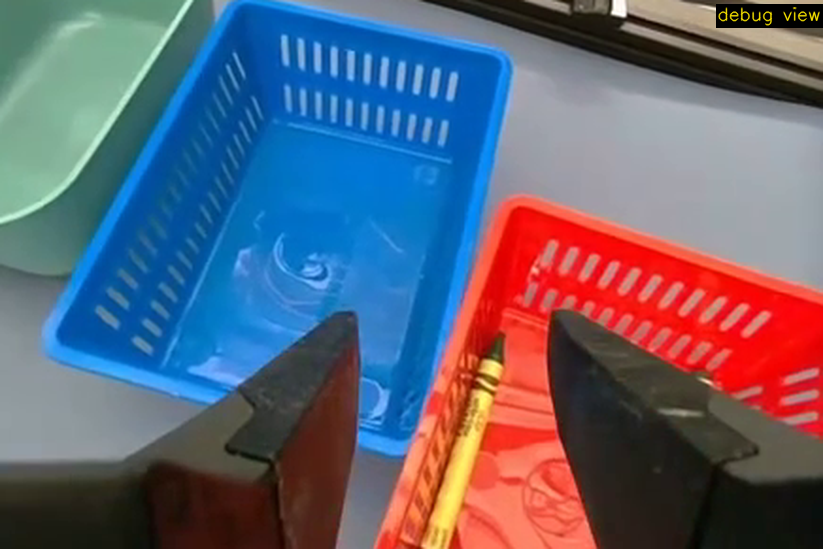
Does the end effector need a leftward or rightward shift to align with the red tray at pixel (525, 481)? Right.
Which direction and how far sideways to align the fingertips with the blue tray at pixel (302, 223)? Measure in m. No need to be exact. Left: 0.05 meters.
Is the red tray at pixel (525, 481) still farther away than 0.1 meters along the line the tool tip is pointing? No.
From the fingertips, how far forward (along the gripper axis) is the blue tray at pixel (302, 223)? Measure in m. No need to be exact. 0.14 meters.
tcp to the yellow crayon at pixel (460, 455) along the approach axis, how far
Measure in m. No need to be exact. 0.07 meters.
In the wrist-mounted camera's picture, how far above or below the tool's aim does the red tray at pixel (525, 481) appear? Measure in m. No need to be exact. Down: 0.10 meters.
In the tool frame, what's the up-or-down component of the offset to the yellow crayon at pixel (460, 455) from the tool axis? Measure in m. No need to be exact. Down: 0.08 meters.
